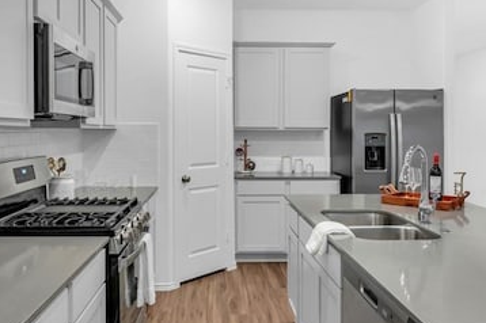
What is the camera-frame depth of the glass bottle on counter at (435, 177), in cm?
251.2
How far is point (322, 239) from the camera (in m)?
1.865
